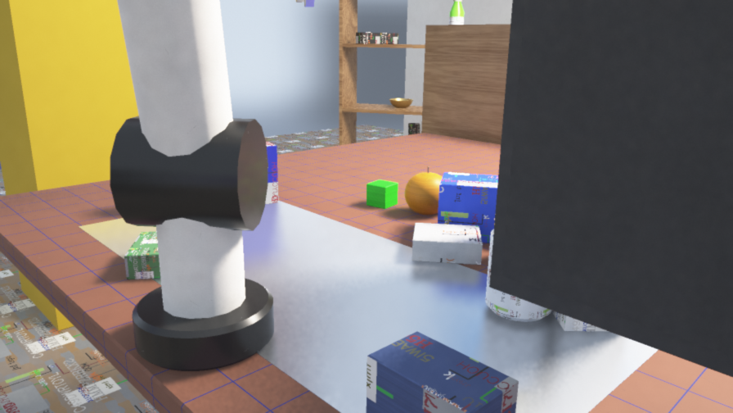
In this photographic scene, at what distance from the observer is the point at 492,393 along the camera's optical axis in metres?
0.317

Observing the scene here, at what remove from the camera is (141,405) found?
1579 millimetres

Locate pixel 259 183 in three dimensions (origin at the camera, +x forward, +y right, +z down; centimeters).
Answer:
(47.0, -8.8, -1.9)

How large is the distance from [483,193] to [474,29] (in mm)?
864

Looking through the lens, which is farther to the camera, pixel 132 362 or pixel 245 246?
pixel 245 246

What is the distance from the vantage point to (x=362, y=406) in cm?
40.6

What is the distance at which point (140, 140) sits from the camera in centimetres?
42.1

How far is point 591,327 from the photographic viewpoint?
20.26 inches

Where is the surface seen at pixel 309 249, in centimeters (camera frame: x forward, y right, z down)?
(70.9, -7.1, 5.3)

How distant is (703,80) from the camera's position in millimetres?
274

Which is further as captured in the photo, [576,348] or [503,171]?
[576,348]

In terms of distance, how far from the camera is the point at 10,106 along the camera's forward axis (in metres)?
1.879

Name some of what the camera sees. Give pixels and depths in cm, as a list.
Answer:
- cube (382,194): 88.1 cm
- box (447,243): 66.5 cm

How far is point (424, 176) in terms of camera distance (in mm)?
838

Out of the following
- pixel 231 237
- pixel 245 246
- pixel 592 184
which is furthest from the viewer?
pixel 245 246

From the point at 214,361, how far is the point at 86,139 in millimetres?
1702

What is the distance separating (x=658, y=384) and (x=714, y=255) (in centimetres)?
19.7

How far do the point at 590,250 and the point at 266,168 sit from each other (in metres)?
0.274
